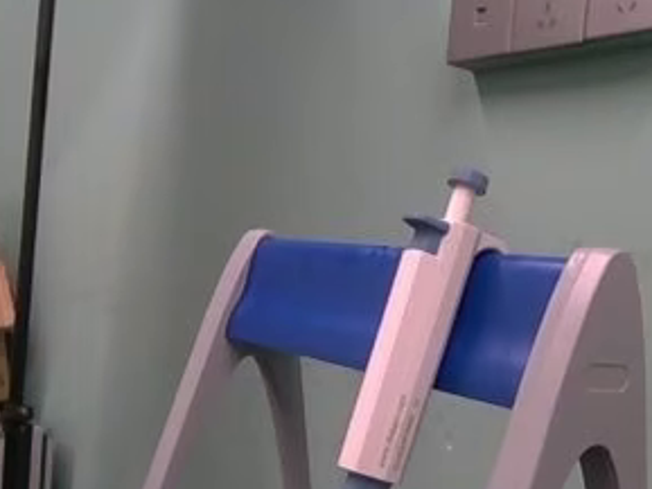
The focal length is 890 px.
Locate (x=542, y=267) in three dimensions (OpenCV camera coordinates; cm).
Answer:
(9.2, 1.0, 37.5)

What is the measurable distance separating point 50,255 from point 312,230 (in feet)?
2.935

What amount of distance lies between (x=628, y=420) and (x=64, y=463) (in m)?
1.573

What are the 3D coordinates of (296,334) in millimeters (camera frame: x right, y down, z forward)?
(-16, 52, 505)

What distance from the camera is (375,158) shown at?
108.2cm

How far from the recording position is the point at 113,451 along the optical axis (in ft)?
5.188

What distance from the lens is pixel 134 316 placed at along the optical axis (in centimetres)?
156.2

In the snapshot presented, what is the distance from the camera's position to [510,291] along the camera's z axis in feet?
1.257

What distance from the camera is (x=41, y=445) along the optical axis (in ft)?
5.625

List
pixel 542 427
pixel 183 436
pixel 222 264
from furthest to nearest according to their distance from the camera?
pixel 222 264 → pixel 183 436 → pixel 542 427

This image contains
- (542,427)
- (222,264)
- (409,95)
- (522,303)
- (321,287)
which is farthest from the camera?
(222,264)

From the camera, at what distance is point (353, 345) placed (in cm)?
46.0

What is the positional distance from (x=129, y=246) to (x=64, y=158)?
366 millimetres

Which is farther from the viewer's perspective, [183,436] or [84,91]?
[84,91]

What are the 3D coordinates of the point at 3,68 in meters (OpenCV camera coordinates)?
(-0.743, -0.399, 2.213)

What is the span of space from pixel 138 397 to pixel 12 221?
0.765 meters

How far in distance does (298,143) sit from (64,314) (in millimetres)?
804

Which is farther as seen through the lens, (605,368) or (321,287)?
(321,287)

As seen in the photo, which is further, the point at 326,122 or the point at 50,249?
the point at 50,249

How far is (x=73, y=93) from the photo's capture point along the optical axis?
183.8cm

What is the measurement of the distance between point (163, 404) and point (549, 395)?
3.885ft

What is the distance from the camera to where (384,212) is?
1057mm

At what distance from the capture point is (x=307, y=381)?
1130 mm
